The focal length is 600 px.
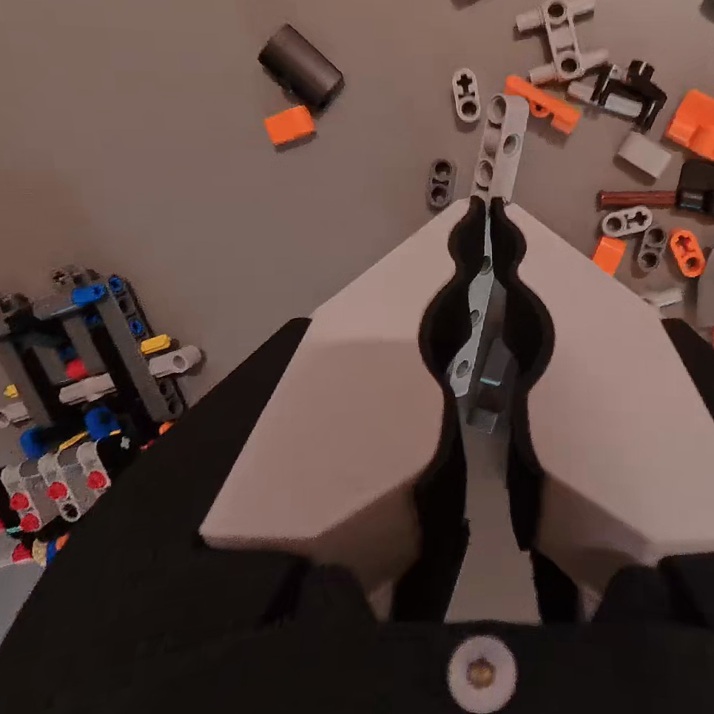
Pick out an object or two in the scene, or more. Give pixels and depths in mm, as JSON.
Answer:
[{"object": "thin grey beam", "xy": [498, 148], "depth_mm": 173}]

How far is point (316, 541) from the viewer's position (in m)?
0.07

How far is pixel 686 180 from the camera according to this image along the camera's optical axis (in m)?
0.16

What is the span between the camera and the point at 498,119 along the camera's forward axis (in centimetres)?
17.1

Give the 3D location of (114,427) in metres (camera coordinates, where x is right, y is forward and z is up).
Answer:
(-0.077, 0.231, -0.021)

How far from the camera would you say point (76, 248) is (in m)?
0.24

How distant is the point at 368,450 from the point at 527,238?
0.06 meters

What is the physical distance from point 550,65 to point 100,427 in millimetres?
188

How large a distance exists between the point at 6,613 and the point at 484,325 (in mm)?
244

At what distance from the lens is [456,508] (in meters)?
0.21

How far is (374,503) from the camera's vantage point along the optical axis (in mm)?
71

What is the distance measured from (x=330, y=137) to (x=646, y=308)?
0.14 metres

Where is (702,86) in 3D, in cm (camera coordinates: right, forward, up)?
(10.4, 15.2, 8.1)

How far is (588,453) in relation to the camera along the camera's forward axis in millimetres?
71

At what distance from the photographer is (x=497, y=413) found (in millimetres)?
207
